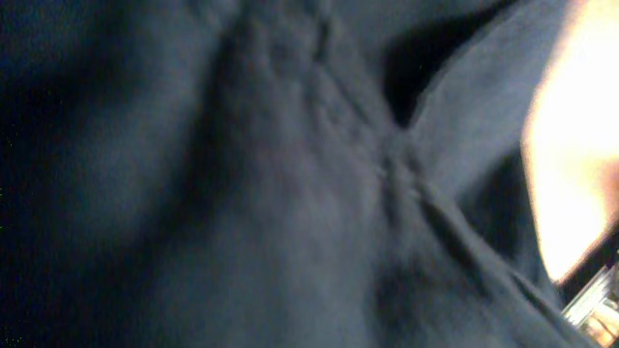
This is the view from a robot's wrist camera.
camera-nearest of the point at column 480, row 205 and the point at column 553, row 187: the point at column 480, row 205
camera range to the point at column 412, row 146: 183 mm
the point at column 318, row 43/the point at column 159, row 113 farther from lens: the point at column 318, row 43
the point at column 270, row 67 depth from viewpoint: 131 mm
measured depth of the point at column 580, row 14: 207 mm
